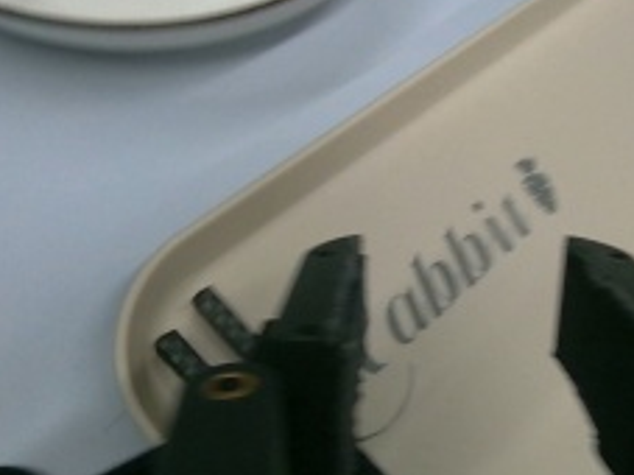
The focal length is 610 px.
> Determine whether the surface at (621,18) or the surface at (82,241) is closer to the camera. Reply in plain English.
Of the surface at (621,18) and the surface at (82,241), the lower depth value goes to the surface at (82,241).
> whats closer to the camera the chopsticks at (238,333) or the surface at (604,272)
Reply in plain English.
Between the chopsticks at (238,333) and the surface at (604,272), the one more in the foreground is the surface at (604,272).
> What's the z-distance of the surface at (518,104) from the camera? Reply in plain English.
Measured from the camera, the surface at (518,104) is 0.196 meters away.
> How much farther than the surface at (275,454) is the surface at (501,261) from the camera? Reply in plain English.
In this image, the surface at (501,261) is behind the surface at (275,454) by roughly 0.108 meters.
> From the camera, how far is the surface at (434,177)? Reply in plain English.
The distance between the lens and the surface at (434,177) is 0.183 meters.
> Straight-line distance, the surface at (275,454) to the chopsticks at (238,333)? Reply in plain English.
The Euclidean distance from the surface at (275,454) to the chopsticks at (238,333) measures 0.098 meters.
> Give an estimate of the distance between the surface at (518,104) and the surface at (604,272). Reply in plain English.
distance from the surface at (518,104) to the surface at (604,272) is roughly 0.125 meters
